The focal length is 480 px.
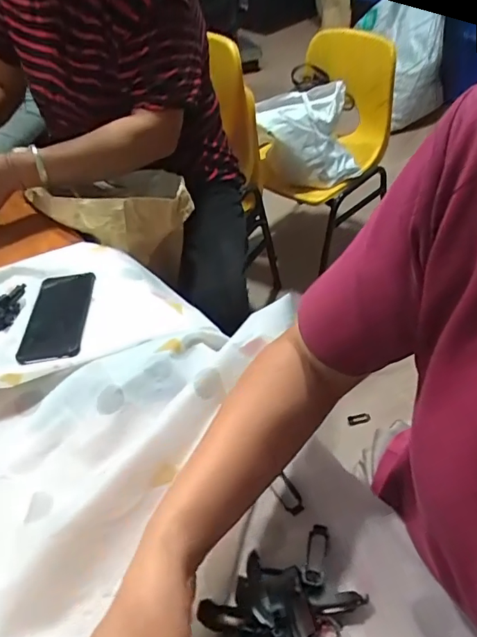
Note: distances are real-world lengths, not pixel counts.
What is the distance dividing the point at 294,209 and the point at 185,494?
140.1cm

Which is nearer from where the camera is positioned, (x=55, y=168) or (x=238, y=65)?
(x=55, y=168)

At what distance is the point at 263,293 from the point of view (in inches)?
55.20

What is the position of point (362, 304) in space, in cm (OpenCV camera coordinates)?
(8.4, -0.9, 32.3)

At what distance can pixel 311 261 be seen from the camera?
179.8 cm

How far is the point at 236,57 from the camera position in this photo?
1000 millimetres

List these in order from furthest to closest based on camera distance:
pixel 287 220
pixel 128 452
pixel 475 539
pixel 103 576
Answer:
pixel 287 220
pixel 128 452
pixel 103 576
pixel 475 539

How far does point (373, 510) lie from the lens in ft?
1.39

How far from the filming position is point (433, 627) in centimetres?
36.5

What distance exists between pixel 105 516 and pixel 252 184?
0.84 m

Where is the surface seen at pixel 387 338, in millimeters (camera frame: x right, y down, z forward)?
(104, 14, 332)

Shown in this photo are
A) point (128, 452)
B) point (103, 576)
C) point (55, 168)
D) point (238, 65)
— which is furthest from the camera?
point (238, 65)

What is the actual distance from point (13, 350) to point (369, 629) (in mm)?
468

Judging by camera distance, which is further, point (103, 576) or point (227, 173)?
point (227, 173)

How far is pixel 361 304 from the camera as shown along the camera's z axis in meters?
0.32

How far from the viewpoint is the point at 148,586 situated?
28.6cm

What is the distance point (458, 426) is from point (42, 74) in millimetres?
916

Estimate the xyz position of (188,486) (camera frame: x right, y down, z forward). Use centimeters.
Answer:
(-3.4, 11.5, 32.6)

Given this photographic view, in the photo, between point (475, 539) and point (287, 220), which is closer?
point (475, 539)

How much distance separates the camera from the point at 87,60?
79.7 centimetres

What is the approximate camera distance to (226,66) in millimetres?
981

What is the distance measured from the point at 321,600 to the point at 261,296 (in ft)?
3.46

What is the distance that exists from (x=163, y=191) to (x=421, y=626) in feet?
2.57
